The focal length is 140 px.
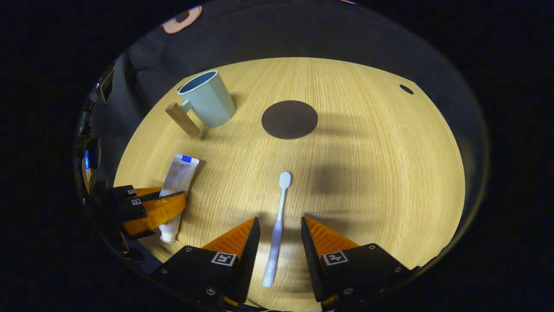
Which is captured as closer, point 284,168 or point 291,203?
point 291,203

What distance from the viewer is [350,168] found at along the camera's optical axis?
0.151 meters

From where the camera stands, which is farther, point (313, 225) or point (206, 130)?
point (206, 130)

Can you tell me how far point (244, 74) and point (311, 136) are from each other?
0.308 m

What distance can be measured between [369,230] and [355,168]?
0.290 feet

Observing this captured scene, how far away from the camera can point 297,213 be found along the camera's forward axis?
0.456 feet

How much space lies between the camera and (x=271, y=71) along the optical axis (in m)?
0.293

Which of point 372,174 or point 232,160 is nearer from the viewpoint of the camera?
point 372,174

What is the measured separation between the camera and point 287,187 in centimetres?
15.0

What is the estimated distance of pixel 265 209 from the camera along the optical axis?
14.6 cm

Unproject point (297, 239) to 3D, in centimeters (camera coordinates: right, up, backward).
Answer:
(2.0, -9.7, -12.5)

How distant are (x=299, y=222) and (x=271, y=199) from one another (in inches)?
1.70

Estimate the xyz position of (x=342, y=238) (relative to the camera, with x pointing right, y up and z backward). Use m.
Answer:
(0.052, -0.073, -0.087)

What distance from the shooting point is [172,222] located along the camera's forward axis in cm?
13.3

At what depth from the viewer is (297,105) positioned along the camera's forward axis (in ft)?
0.688

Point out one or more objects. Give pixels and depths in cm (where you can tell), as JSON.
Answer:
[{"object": "white toothbrush", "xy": [278, 225], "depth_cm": 13.3}, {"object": "cup", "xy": [207, 104], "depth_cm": 17.1}, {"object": "coaster", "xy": [289, 119], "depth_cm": 19.7}, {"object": "toothpaste", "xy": [177, 177]}, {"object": "desktop", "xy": [368, 173], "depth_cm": 14.4}]

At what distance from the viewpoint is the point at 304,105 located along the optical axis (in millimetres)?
207

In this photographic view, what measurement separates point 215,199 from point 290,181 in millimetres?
99
